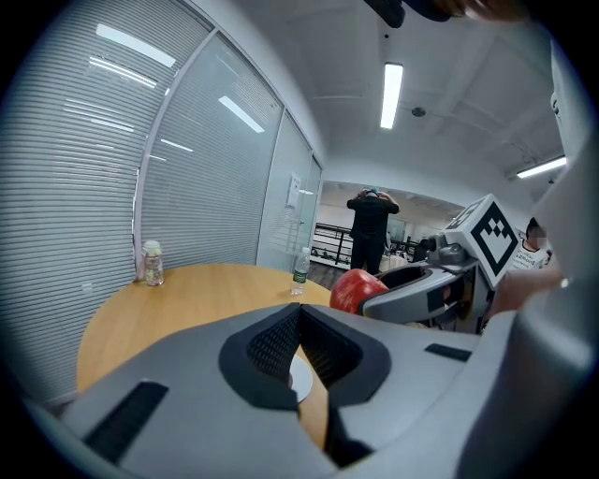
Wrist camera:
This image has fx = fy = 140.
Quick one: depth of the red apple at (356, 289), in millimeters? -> 140
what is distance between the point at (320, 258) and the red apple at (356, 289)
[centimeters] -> 342.7
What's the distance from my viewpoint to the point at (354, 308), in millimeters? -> 127
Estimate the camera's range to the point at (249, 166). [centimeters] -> 107.6
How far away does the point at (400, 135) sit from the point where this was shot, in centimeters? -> 236.6
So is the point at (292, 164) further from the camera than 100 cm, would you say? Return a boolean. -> True
